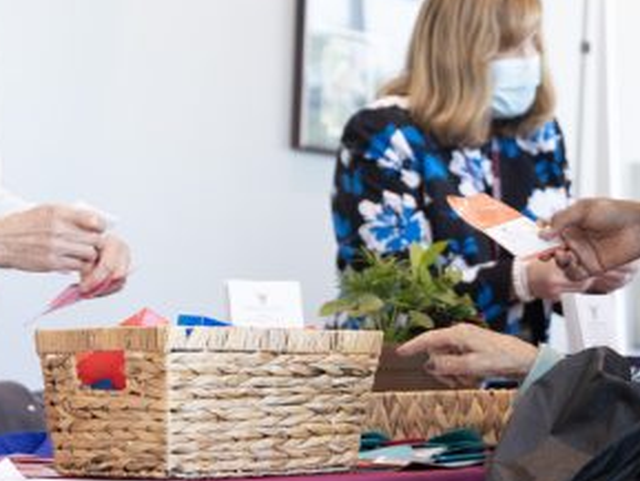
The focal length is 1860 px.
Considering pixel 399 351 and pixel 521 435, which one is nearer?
pixel 521 435

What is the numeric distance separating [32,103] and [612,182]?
168cm

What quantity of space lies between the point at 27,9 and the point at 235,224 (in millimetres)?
883

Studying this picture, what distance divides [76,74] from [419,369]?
7.86ft

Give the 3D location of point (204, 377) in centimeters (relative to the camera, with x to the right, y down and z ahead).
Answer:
(-12, 14, 194)

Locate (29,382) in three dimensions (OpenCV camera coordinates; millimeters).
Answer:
(-737, 361, 4833)

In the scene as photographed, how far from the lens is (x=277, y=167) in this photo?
530 centimetres

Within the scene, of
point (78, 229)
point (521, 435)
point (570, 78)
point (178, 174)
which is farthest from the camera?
point (570, 78)

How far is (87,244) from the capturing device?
7.69ft

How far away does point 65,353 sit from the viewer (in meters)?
2.04

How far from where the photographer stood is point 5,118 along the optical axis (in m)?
4.67

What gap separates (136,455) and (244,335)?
17cm

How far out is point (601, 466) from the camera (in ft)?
5.76

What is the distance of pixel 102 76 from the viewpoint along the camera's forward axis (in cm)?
488

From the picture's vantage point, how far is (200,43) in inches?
201

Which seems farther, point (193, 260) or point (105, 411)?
point (193, 260)

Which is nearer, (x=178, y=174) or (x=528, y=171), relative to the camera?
(x=528, y=171)

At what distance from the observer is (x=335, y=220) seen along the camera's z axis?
151 inches

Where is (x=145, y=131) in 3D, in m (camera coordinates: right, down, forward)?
(-0.46, -0.29, 4.98)

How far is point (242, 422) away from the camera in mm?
1980

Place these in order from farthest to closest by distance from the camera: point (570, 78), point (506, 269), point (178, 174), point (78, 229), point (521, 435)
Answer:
point (570, 78) > point (178, 174) > point (506, 269) > point (78, 229) > point (521, 435)

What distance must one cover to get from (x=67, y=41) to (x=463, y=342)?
2.54 meters

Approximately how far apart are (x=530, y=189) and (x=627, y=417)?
2098 millimetres
